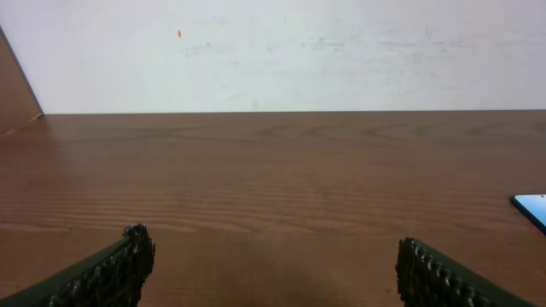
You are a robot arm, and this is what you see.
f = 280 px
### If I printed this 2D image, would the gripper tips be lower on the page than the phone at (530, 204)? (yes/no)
Yes.

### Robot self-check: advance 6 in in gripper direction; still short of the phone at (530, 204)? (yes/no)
Yes.

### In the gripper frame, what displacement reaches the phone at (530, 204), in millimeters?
Right: 318 mm; down: 135 mm; forward: 210 mm.

